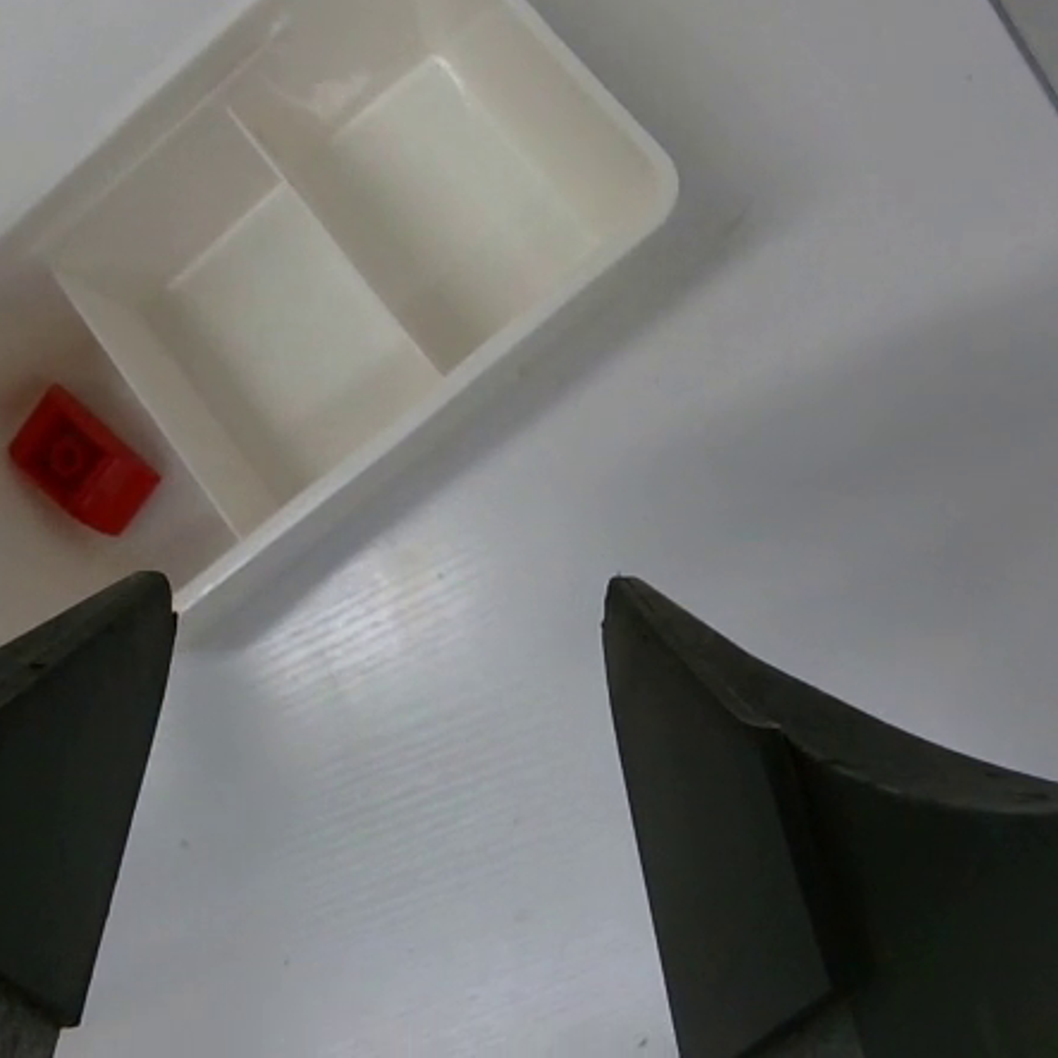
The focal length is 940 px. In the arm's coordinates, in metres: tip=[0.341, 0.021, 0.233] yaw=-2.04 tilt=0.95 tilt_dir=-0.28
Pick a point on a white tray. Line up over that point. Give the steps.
White tray: at (380, 180)
Going straight down, the gripper lands at: (550, 562)
Gap right in the picture ≈ -0.067 m
Gap up in the picture ≈ 0.152 m
Picture right, in the arm's axes = (cos(yaw), sin(yaw)) = (cos(-2.04), sin(-2.04)) = (-0.452, -0.892)
Picture up, in the arm's axes = (-sin(yaw), cos(yaw)) = (0.892, -0.452)
Move = gap right × picture right + gap up × picture up = -0.067 × (-0.452, -0.892) + 0.152 × (0.892, -0.452) = (0.166, -0.009) m
Goal = tip + move = (0.341, 0.021) + (0.166, -0.009) = (0.507, 0.012) m
Distance to move = √(0.166² + (-0.009)²) = 0.166 m
Lined up before the move (within 0.02 m)? 0.166 ≥ 0.02, so no
